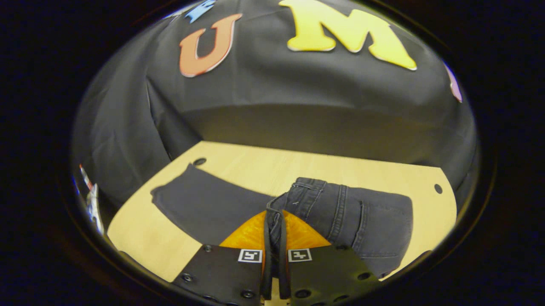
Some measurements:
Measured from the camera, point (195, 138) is 48 cm away.
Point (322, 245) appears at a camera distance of 7 cm.
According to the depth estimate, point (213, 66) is 31 cm from the camera.
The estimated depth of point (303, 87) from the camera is 31 cm.
